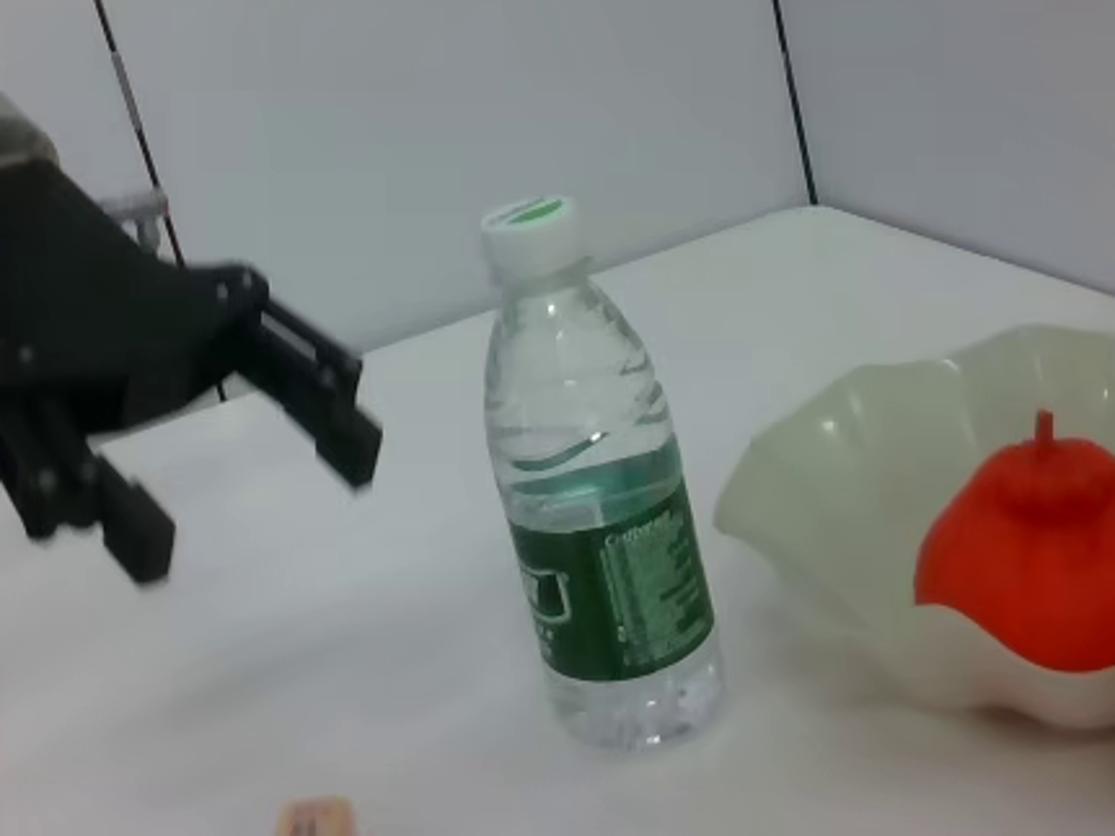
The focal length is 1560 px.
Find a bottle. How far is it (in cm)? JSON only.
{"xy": [593, 503], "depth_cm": 48.3}
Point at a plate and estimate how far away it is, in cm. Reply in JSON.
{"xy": [839, 472], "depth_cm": 58.9}
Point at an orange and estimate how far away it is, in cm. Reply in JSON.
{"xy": [1036, 552], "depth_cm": 46.9}
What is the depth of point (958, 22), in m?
0.81
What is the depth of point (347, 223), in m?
0.93
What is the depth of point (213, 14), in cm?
88.4
